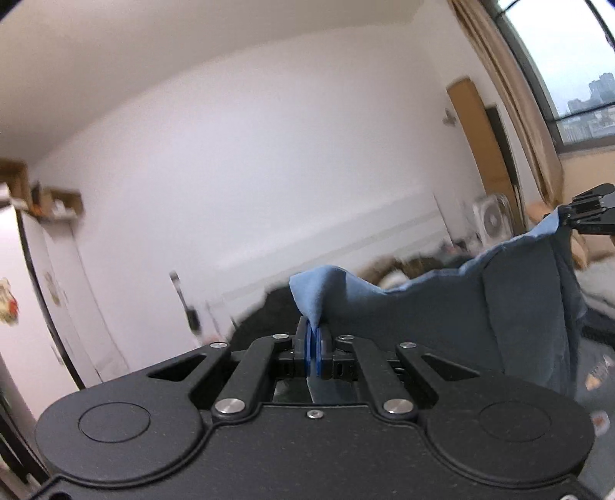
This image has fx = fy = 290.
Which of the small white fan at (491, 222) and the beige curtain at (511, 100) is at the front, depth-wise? The beige curtain
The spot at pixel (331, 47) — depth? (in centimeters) 195.4 cm
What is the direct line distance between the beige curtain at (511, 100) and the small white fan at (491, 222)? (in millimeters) 927 mm
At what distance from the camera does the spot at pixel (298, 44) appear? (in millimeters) 1917 mm
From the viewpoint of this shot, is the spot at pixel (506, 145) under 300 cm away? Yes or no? Yes
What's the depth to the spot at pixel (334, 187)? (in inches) 79.7 in
